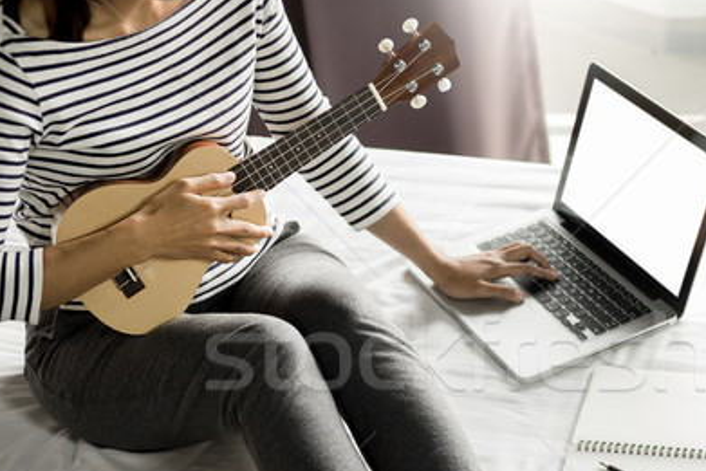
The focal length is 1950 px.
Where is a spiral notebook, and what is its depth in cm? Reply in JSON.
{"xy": [665, 457], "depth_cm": 231.6}
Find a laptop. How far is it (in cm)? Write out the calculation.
Pixel: (605, 237)
Endpoints: (511, 374), (681, 121)
Size in pixels = sqrt((681 - 511)^2 + (374 - 121)^2) = 305 px
True size ≈ 40.3 cm
Distance from the camera = focal length * true size / size in pixels = 1950 * 40.3 / 305 = 257.7 cm
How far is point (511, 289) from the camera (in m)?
2.585
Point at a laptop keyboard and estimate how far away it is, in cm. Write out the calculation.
Pixel: (575, 284)
Endpoints: (506, 233), (623, 323)
Size in pixels = sqrt((623 - 506)^2 + (323 - 233)^2) = 148 px
True size ≈ 19.7 cm
Distance from the camera = focal length * true size / size in pixels = 1950 * 19.7 / 148 = 259.6 cm
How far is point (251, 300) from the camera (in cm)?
245.1
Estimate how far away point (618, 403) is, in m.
2.406
